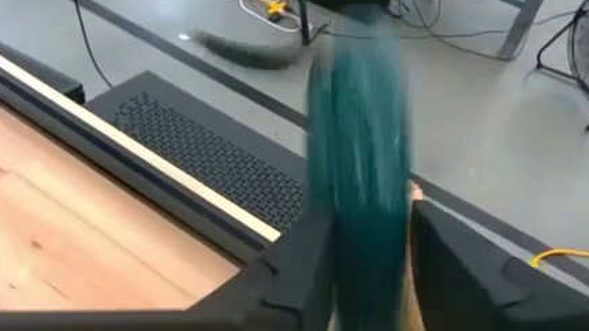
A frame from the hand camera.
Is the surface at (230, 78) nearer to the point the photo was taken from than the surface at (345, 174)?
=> nope
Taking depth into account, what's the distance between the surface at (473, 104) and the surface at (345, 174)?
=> 2.05 metres
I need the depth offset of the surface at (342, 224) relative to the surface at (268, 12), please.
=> -2.10 metres
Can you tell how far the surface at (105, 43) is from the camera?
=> 1.89 metres
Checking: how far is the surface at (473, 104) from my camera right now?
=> 1.96 metres
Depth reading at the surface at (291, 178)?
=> 0.59 metres
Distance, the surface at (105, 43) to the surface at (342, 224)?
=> 2.03 metres
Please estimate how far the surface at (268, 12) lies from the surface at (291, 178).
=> 1.80 metres
